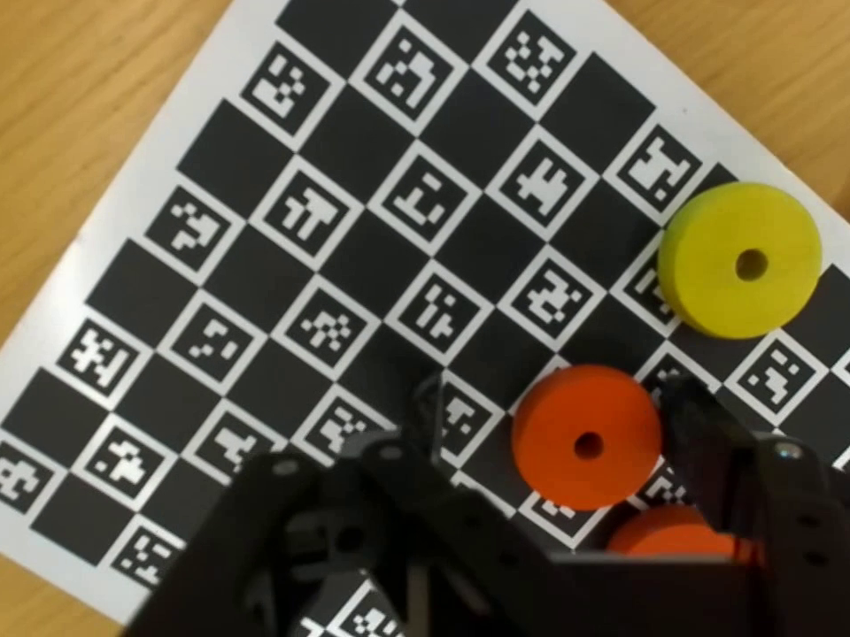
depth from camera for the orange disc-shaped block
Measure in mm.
158 millimeters
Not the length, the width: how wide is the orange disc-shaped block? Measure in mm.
36 millimeters
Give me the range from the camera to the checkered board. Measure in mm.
157 millimeters
